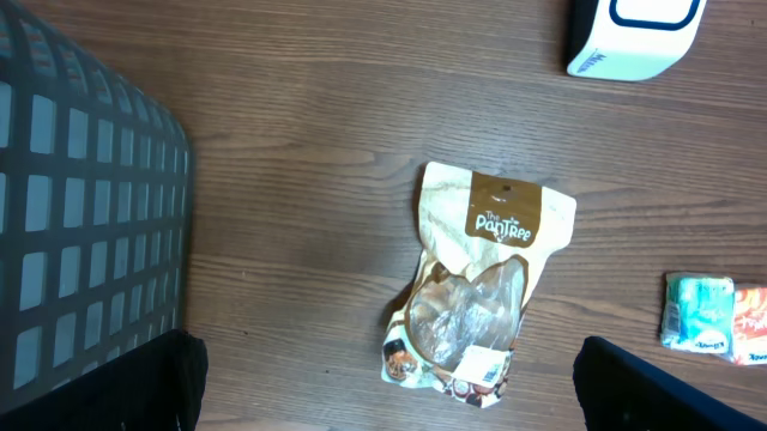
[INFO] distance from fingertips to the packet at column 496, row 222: 27.8 cm
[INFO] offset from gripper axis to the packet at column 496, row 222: 10.0 cm to the right, 8.8 cm down
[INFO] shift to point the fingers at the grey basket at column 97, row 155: 16.7 cm to the left, 0.6 cm up
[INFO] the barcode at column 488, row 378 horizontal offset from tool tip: 9.9 cm to the right
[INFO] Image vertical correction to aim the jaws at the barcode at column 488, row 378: down
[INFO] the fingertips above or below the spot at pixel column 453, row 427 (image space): above
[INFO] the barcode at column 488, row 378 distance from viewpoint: 37.2 cm
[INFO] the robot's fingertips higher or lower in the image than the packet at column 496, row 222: lower
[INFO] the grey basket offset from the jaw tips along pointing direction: 14.5 cm
